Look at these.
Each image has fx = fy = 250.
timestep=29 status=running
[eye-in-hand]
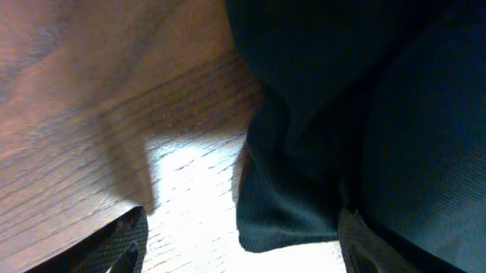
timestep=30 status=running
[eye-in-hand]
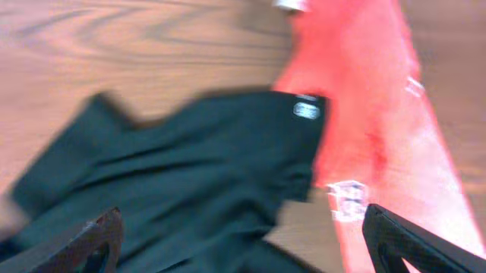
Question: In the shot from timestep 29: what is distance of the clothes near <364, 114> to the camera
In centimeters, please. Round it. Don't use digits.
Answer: nine centimetres

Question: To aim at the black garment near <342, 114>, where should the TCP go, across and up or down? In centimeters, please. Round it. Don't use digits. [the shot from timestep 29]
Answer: right by four centimetres; up by four centimetres

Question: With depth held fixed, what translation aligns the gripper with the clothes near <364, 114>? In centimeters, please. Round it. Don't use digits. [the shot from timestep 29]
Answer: right by four centimetres; up by four centimetres

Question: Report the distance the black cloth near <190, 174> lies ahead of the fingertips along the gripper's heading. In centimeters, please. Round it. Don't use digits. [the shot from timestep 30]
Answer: twenty-two centimetres

